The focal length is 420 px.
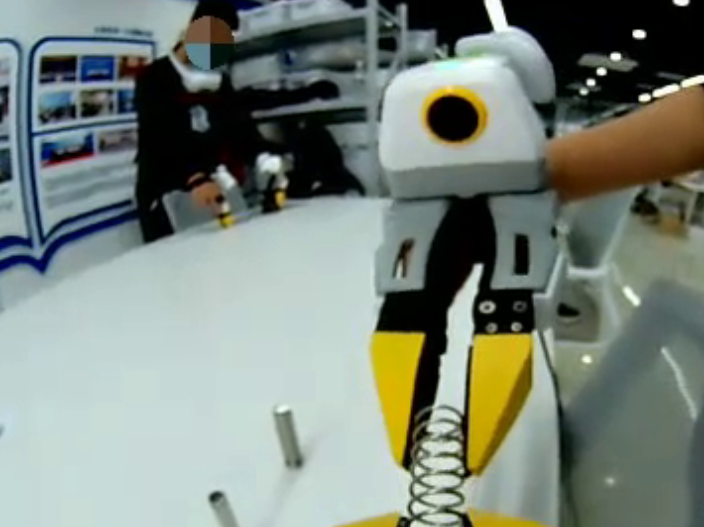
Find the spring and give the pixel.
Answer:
(435, 496)

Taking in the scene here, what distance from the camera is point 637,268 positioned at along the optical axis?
2.82 metres

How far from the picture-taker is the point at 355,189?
241.6cm

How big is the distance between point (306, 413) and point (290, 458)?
7.8 centimetres

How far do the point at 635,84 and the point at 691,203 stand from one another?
2.05 meters

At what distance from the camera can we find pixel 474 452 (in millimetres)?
113

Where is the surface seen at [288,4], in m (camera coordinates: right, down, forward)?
(-0.494, -1.750, 2.445)

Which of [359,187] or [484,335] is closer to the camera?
[484,335]

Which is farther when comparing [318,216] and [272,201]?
[272,201]

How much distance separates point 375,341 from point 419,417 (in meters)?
0.03

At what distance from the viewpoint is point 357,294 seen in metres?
0.69

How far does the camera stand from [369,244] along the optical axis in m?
1.02

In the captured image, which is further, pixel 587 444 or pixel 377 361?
pixel 587 444

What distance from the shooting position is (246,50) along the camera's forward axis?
9.364ft

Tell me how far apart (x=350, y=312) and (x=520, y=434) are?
1.116 feet

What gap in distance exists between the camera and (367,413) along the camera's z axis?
0.38 m

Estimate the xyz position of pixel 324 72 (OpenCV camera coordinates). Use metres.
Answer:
(-0.215, -1.232, 2.518)

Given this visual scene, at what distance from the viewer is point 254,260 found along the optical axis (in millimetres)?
949
